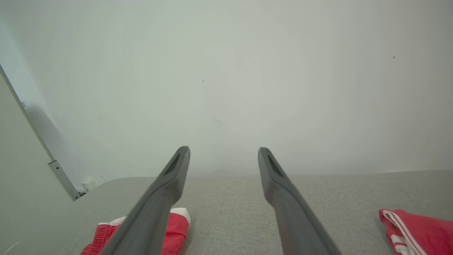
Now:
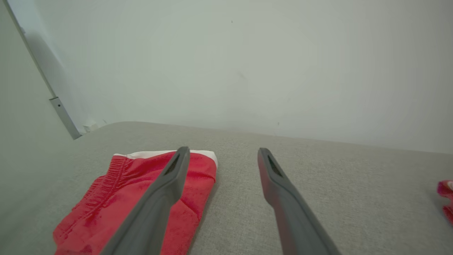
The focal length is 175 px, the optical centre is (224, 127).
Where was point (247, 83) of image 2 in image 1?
[225, 127]
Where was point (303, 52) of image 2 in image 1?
[266, 95]
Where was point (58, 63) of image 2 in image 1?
[56, 129]
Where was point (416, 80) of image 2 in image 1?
[370, 104]
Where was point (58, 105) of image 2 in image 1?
[57, 167]
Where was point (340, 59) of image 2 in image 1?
[298, 97]
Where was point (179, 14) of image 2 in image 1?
[158, 78]
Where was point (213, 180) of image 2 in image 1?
[181, 236]
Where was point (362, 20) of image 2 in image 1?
[307, 64]
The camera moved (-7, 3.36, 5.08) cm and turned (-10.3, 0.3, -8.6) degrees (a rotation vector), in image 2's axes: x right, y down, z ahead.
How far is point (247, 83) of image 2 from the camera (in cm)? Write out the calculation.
Match in image 1: (225, 127)
Lens distortion: small
Without the rotation = (225, 127) rotated by (10.3, -0.3, 8.6) degrees = (226, 95)
Shift in x = 226 - 247 = -21 px
Pixels from centre = 226 - 224 = 2 px
Depth = (focal length * move right - pixels from centre * move ahead) / shift = (175 * (-7) - 2 * 5.08) / (-21) = (-1225 - 10.16) / (-21) = -1235.16 / (-21) = 58.8 cm
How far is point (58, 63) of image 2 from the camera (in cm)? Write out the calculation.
Match in image 1: (56, 129)
Lens distortion: too large to triangulate
Depth ~ 85.5 cm
